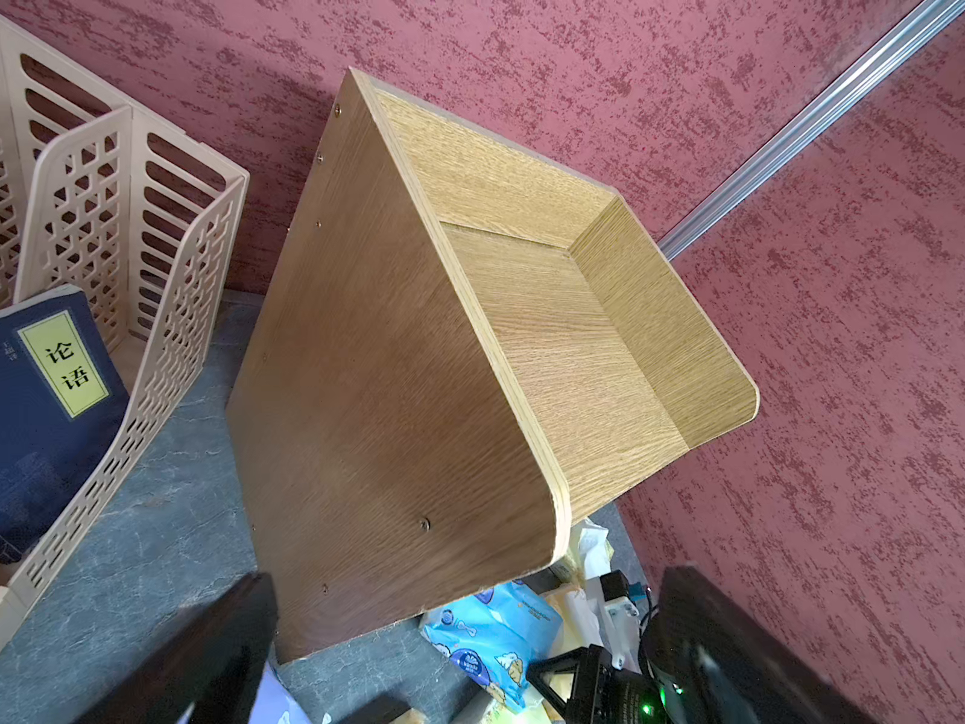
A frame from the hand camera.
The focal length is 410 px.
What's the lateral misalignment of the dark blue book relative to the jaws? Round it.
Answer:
left by 33 centimeters
